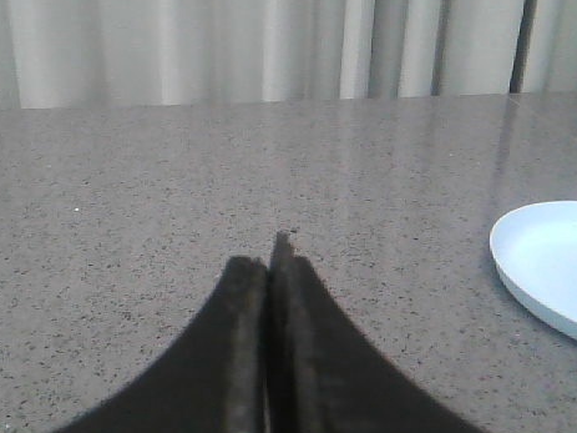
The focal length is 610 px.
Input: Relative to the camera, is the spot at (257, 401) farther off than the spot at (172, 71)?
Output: no
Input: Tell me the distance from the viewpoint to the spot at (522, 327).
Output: 40.6 cm
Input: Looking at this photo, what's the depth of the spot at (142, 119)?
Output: 73.5 cm
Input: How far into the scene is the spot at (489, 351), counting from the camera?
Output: 38.6 cm
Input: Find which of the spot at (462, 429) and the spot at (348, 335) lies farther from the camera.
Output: the spot at (348, 335)
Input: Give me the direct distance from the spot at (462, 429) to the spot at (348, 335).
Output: 2.5 cm
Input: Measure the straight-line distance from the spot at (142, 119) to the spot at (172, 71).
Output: 7.7 cm
